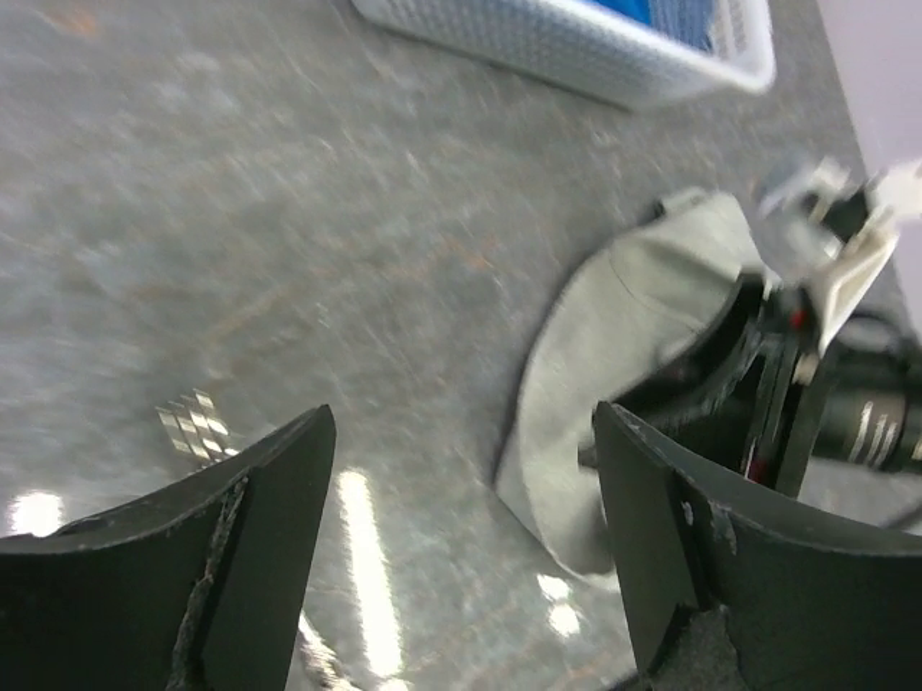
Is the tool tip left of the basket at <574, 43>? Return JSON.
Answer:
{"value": true}
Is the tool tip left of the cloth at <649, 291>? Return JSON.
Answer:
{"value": true}
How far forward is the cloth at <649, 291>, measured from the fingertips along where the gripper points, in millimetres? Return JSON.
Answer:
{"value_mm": 255}
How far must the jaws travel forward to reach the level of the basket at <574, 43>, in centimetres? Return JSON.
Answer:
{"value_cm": 32.4}
